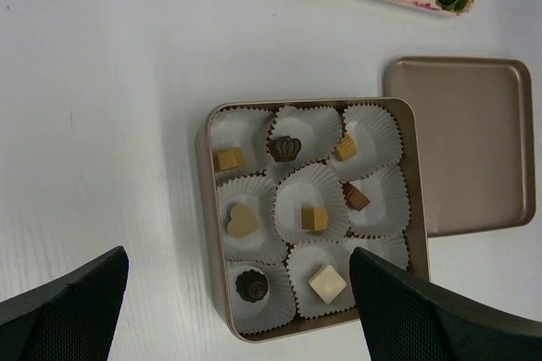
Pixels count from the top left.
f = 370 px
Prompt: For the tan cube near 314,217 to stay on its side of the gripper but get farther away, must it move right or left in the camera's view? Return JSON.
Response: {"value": "right"}

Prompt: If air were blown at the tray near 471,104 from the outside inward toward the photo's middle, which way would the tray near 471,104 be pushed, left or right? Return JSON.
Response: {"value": "left"}

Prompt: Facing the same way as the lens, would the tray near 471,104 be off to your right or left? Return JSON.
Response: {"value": "right"}

